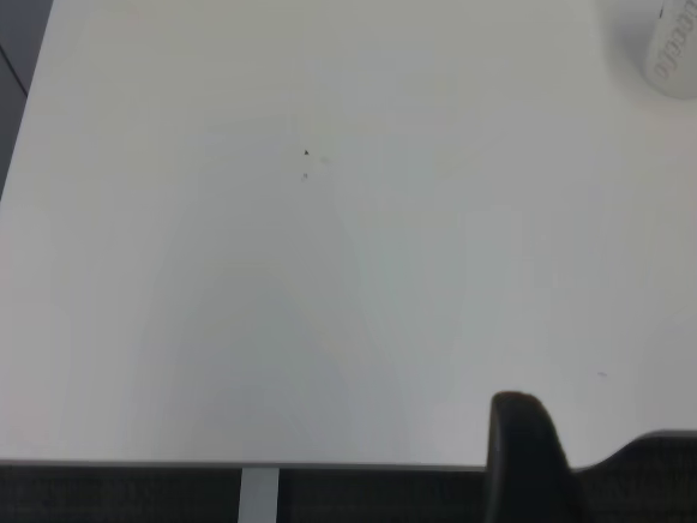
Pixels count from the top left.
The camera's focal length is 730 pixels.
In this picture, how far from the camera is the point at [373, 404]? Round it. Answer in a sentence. The distance from the camera to the point at [373, 404] is 47 centimeters.
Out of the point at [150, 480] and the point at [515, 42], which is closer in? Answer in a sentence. Between the point at [150, 480] and the point at [515, 42], the one that comes first in depth is the point at [515, 42].
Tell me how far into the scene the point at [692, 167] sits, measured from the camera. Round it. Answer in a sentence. Seen from the camera, the point at [692, 167] lies at a depth of 56 centimeters.
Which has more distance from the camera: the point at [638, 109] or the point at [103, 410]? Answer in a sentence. Of the point at [103, 410] and the point at [638, 109], the more distant from the viewpoint is the point at [638, 109].
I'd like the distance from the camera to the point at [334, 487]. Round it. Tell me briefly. The depth of the point at [334, 487] is 125 centimeters.
